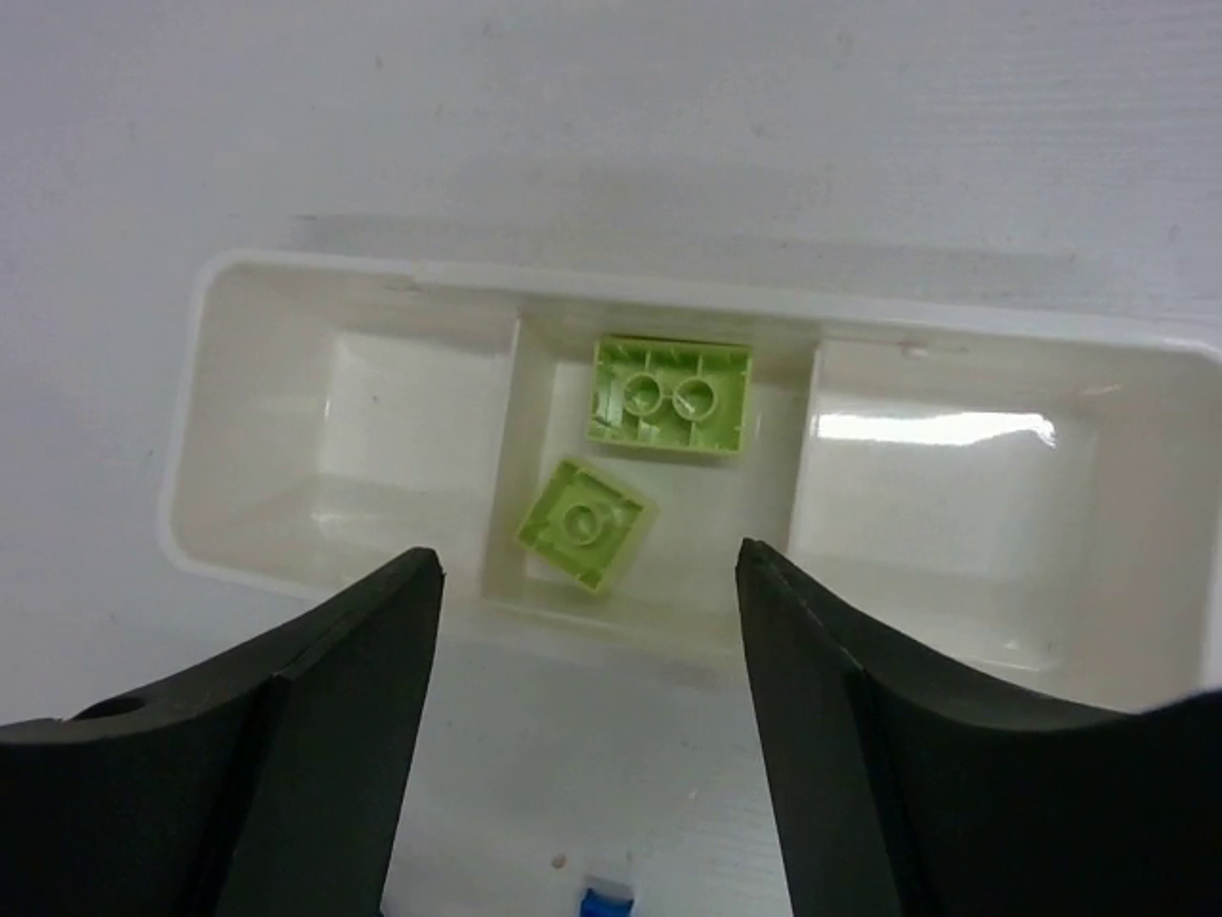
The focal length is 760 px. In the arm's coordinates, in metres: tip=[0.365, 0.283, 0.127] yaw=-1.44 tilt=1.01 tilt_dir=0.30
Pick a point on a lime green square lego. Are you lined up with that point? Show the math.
Lime green square lego: at (587, 520)
Spot straight below the gripper: (678, 556)
Offset right in the image ≈ -0.024 m
Offset up in the image ≈ 0.011 m
Image right, in the arm's axes = (cos(yaw), sin(yaw)) = (cos(-1.44), sin(-1.44)) = (0.130, -0.991)
Image up, in the arm's axes = (-sin(yaw), cos(yaw)) = (0.991, 0.130)
Move = offset right × image right + offset up × image up = -0.024 × (0.130, -0.991) + 0.011 × (0.991, 0.130) = (0.008, 0.025) m
New position = tip + move = (0.365, 0.283) + (0.008, 0.025) = (0.373, 0.308) m
Distance to move = √(0.008² + 0.025²) = 0.026 m
Lined up (within 0.02 m)? 0.026 ≥ 0.02, so no
